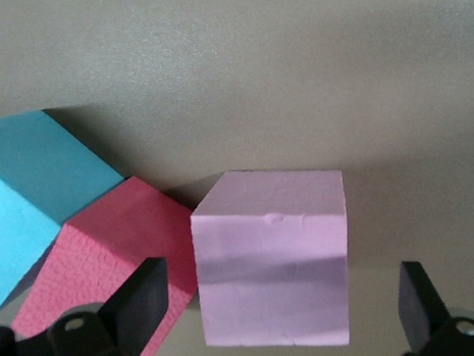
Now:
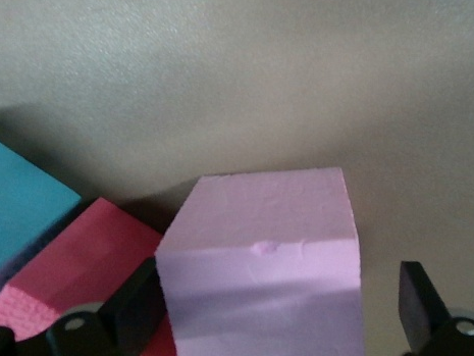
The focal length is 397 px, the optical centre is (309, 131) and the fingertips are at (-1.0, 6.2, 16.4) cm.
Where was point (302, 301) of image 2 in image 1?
[301, 263]
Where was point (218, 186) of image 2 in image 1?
[240, 178]
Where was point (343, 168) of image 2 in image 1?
[342, 172]
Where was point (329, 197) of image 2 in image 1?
[328, 189]
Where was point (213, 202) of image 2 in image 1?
[235, 188]
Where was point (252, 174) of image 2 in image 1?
[267, 172]
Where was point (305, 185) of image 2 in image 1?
[309, 180]
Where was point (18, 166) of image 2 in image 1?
[82, 152]
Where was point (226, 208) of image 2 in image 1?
[246, 192]
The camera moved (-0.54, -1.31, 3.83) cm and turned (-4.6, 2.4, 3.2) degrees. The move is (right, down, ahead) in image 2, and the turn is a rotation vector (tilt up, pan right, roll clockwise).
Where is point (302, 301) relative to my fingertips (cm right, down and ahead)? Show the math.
Same point in image 1: (301, 263)
Lens distortion: small
With the camera's turn undone = (301, 263) rotated by (4.6, -2.4, -3.2) degrees = (291, 229)
Parallax in y = 229 − 301 = -72 px
Pixels from centre = 229 − 131 = 98 px
Depth = (focal length × move down − pixels from centre × move ahead) / parallax = (397 × (-1.31) − 98 × 3.83) / (-72) = (-520.07 − 375.34) / (-72) = -895.41 / (-72) = 12.4 cm
Right of the camera = (x − centre x) × depth / focal length = (302 − 309) × 12.4 / 397 = -0.2 cm
Down from the camera = (y − centre y) × depth / focal length = (301 − 131) × 12.4 / 397 = 5.3 cm
From the fingertips = (right, down, depth) − fingertips = (-0.2, 5.3, 12.4) − (-1.0, 6.2, 16.4) = (0.8, -0.9, -4.0) cm
Between the fingers? maybe
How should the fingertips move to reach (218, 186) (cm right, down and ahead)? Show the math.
Same point in image 1: (240, 178)
Lens distortion: small
With the camera's turn undone = (240, 178) rotated by (4.6, -2.4, -3.2) degrees = (225, 150)
Parallax in y = 150 − 186 = -36 px
Pixels from centre = 150 − 131 = 19 px
Depth = (focal length × move down − pixels from centre × move ahead) / parallax = (397 × (-1.31) − 19 × 3.83) / (-36) = (-520.07 − 72.77) / (-36) = -592.84 / (-36) = 16.5 cm
Right of the camera = (x − centre x) × depth / focal length = (218 − 309) × 16.5 / 397 = -3.8 cm
Down from the camera = (y − centre y) × depth / focal length = (186 − 131) × 16.5 / 397 = 2.3 cm
From the fingertips = (right, down, depth) − fingertips = (-3.8, 2.3, 16.5) − (-1.0, 6.2, 16.4) = (-2.8, -3.9, 0.1) cm
Between the fingers? no
